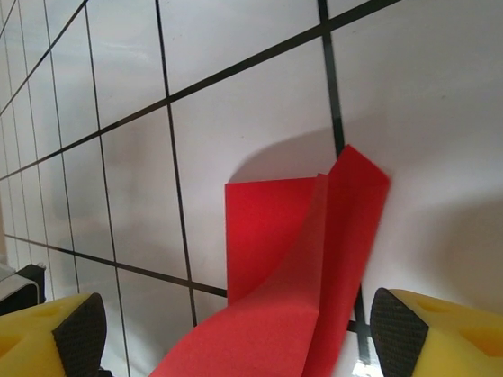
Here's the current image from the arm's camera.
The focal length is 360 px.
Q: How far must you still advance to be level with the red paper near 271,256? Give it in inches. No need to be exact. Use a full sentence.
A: Moving straight along its axis, the tool tip reaches the level of the red paper near 271,256 after 2 inches.
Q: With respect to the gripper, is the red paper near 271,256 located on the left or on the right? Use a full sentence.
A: Aligning the TCP with the red paper near 271,256 requires a shift to the right.
